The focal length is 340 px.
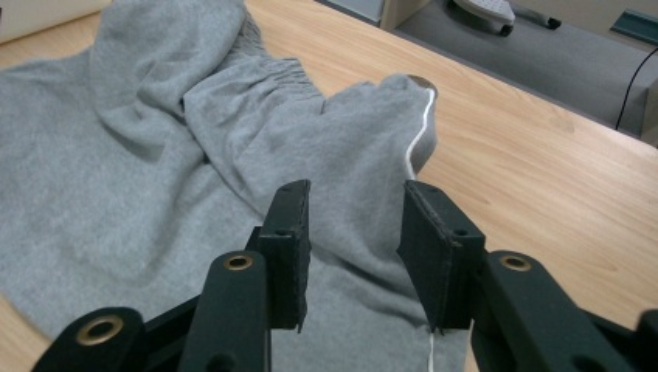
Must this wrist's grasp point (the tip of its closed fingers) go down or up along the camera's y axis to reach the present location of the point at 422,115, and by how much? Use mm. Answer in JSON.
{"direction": "up", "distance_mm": 46}

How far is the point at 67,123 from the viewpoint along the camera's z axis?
27.9 centimetres

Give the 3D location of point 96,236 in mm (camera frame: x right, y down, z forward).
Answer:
(-151, 33, 219)

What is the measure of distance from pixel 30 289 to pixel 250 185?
0.137m

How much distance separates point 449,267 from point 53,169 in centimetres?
29.3

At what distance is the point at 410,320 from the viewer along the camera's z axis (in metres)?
0.196

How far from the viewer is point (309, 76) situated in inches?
13.86

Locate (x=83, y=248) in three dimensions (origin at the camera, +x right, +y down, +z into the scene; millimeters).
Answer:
(-155, 40, 211)

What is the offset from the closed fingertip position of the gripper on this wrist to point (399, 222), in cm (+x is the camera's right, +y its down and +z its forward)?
(3.1, 1.4, 7.6)

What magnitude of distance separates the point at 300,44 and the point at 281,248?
0.362 m

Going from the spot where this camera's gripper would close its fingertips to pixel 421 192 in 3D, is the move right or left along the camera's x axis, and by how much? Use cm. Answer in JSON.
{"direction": "right", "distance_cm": 1.7}

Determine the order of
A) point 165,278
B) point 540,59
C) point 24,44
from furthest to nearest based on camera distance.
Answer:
point 540,59
point 24,44
point 165,278

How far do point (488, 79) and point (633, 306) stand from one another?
0.256 meters

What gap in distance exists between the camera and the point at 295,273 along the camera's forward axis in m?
0.075

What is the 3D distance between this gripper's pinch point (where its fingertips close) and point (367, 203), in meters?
0.092

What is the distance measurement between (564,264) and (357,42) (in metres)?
0.310

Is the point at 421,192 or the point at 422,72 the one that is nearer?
the point at 421,192

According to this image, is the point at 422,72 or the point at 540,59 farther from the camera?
the point at 540,59

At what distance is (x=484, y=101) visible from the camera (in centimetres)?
35.7

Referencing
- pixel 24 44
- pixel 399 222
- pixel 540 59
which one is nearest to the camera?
pixel 399 222

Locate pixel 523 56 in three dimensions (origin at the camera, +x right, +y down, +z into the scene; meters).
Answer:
(0.934, -0.617, 1.598)

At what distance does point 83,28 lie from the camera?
36.4cm

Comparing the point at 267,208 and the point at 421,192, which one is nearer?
the point at 421,192

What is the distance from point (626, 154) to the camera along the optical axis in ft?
1.074

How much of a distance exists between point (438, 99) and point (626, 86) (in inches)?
69.13

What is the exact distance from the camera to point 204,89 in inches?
10.98

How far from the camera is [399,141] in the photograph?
0.611 ft
